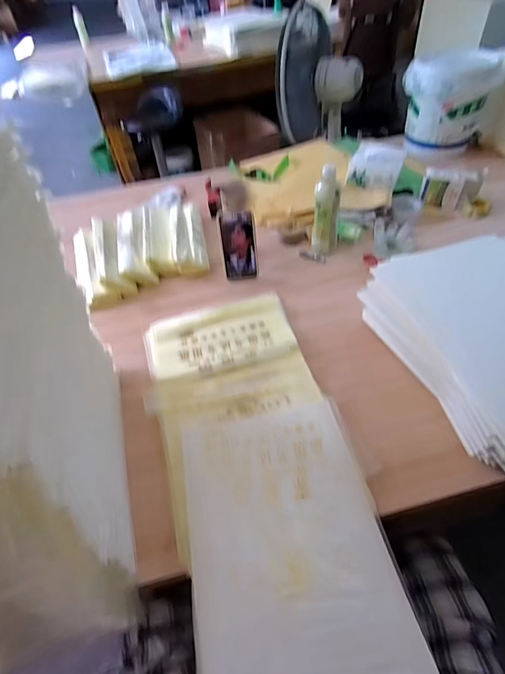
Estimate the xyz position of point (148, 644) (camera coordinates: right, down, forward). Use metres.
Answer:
(-0.150, 0.441, 0.535)

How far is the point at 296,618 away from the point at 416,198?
993 millimetres

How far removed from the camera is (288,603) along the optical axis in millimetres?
446

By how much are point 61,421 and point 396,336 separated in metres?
0.550

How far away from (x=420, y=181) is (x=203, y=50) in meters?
1.839

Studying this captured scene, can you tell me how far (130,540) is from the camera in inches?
21.21

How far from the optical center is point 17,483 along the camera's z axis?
11.04 inches

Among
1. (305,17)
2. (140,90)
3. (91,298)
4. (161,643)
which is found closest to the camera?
(161,643)

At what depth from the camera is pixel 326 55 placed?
4.038 feet

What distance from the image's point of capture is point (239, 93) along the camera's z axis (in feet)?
7.191

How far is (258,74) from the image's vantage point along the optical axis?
81.50 inches

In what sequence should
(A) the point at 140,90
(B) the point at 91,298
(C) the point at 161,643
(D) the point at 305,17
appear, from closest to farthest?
(C) the point at 161,643 < (B) the point at 91,298 < (D) the point at 305,17 < (A) the point at 140,90

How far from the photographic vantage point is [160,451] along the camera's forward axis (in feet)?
2.033

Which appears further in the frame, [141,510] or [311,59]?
[311,59]

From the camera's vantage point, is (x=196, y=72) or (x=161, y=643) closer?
(x=161, y=643)

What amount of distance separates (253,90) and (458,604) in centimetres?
244.0

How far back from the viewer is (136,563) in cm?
52.5

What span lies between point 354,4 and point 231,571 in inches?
95.67

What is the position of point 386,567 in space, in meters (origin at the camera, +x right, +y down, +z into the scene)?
(0.176, 0.301, 0.487)

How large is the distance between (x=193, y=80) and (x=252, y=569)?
99.82 inches

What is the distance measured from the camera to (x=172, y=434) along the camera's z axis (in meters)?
0.635

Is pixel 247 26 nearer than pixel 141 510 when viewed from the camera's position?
No

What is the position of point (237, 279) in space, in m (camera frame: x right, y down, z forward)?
(-0.037, -0.140, 0.913)
